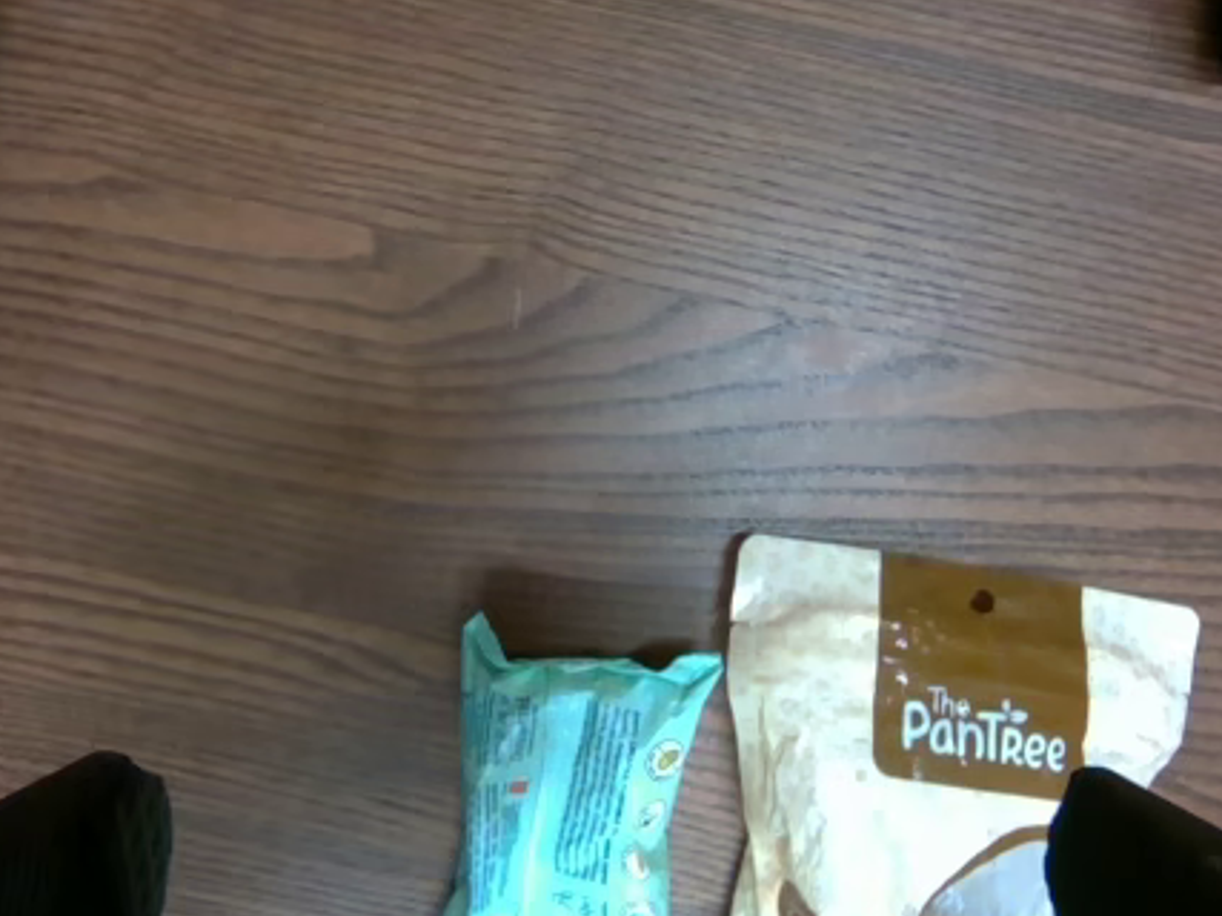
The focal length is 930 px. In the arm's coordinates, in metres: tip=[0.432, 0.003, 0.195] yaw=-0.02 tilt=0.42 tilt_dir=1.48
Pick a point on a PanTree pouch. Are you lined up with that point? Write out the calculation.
PanTree pouch: pixel (937, 679)
Where the gripper would land: (576, 563)
Offset right in the picture ~ 0.107 m
Offset up in the picture ~ -0.030 m
Picture right, in the arm's axes = (cos(yaw), sin(yaw)) = (cos(-0.02), sin(-0.02)) = (1.000, -0.020)
Picture up, in the arm's axes = (-sin(yaw), cos(yaw)) = (0.020, 1.000)
Move = offset right * picture right + offset up * picture up = 0.107 * (1.000, -0.020) + (-0.030) * (0.020, 1.000) = (0.106, -0.032) m
Goal = tip + move = (0.432, 0.003) + (0.106, -0.032) = (0.538, -0.029) m
Length of the move = sqrt(0.106**2 + (-0.032)**2) = 0.111 m
Lined up (within 0.02 m)? 0.111 >= 0.02, so no
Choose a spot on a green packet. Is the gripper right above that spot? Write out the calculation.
Green packet: pixel (582, 725)
Where the gripper would land: (576, 563)
Offset right in the picture ~ 0.002 m
Offset up in the picture ~ -0.043 m
Picture right, in the arm's axes = (cos(yaw), sin(yaw)) = (cos(-0.02), sin(-0.02)) = (1.000, -0.020)
Picture up, in the arm's axes = (-sin(yaw), cos(yaw)) = (0.020, 1.000)
Move = offset right * picture right + offset up * picture up = 0.002 * (1.000, -0.020) + (-0.043) * (0.020, 1.000) = (0.001, -0.043) m
Goal = tip + move = (0.432, 0.003) + (0.001, -0.043) = (0.433, -0.040) m
Length of the move = sqrt(0.001**2 + (-0.043)**2) = 0.043 m
Lined up (within 0.02 m)? 0.043 >= 0.02, so no
